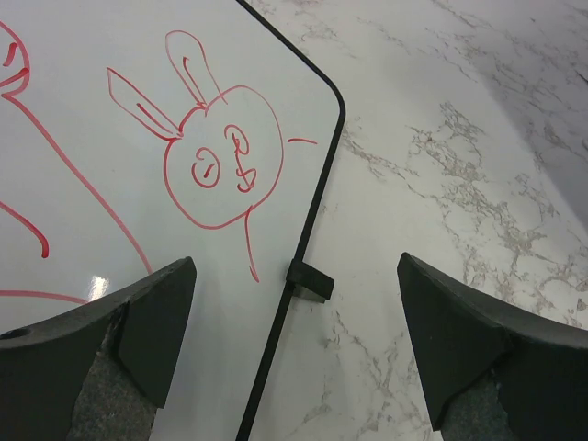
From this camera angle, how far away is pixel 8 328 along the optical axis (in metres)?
0.128

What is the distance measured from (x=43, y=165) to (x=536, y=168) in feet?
1.097

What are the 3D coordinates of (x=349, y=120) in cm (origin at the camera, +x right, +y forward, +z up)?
(4.4, 31.7, 8.9)

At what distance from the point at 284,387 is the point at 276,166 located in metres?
0.130

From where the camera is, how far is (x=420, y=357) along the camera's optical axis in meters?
0.126

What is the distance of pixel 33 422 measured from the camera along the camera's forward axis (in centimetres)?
6.4

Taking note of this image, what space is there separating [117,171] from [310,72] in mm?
166

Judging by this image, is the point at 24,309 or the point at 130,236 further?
the point at 130,236

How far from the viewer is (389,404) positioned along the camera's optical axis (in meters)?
0.199

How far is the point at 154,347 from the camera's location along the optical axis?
4.32 inches

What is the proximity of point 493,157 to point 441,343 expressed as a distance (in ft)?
0.794

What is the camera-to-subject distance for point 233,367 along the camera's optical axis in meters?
0.172

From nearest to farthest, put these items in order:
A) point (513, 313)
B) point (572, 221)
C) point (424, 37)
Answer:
point (513, 313), point (572, 221), point (424, 37)

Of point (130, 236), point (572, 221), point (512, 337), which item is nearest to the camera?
point (512, 337)

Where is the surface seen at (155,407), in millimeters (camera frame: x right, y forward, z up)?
(-45, 112, -58)

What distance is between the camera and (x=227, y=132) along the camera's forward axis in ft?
0.689

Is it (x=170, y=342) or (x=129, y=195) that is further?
(x=129, y=195)

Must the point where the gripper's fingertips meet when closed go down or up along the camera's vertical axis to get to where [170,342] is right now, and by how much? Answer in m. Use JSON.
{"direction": "down", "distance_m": 0.022}

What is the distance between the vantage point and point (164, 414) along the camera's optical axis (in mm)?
149

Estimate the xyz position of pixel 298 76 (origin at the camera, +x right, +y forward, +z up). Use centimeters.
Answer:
(-0.1, 26.1, 10.6)

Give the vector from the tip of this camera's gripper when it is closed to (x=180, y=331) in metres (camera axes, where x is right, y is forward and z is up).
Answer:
(-0.042, -0.017, -0.022)

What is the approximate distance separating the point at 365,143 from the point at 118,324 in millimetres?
254

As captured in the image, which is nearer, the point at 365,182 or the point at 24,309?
the point at 24,309

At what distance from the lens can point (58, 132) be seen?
0.514 feet

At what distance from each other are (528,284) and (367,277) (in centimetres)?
10.8

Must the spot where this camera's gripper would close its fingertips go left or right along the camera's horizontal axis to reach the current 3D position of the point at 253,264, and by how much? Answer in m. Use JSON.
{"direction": "left", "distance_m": 0.023}

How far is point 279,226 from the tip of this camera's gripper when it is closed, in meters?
0.067
